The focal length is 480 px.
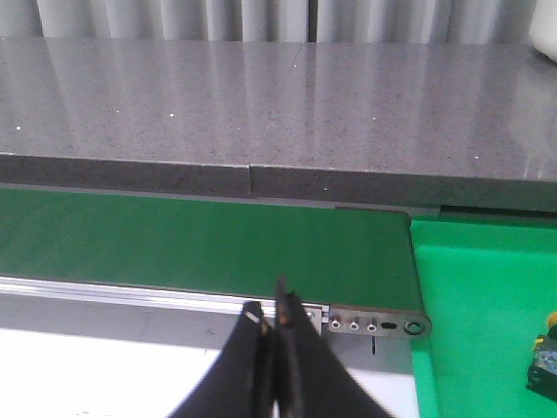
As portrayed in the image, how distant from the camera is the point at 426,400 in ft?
1.222

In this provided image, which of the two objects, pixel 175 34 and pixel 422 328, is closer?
pixel 422 328

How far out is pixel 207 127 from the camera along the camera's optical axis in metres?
0.673

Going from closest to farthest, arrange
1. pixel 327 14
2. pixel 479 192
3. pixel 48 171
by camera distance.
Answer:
pixel 479 192, pixel 48 171, pixel 327 14

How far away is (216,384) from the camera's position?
0.078 m

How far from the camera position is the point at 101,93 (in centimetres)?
80.6

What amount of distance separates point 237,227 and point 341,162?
0.518 feet

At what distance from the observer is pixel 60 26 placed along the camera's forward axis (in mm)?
1159

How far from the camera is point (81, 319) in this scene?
0.485 metres

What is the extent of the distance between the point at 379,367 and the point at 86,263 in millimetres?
285

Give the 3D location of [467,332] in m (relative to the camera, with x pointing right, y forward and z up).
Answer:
(0.180, 0.468, -0.118)

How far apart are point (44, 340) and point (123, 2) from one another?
0.908m

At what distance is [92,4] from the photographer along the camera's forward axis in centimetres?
113.9

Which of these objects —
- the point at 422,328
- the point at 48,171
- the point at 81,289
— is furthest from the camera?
the point at 48,171

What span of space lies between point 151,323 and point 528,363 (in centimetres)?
35.1

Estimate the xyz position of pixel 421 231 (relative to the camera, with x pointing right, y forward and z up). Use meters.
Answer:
(0.169, 0.576, -0.026)

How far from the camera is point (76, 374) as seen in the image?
0.428m

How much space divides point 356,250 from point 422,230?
148 mm

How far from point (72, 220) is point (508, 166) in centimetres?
48.7

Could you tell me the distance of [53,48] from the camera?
1.078 m

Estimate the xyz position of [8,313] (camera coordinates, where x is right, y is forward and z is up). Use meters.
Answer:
(-0.279, 0.492, -0.107)

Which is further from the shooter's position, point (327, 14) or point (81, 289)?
point (327, 14)

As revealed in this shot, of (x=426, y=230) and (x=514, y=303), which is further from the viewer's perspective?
(x=426, y=230)
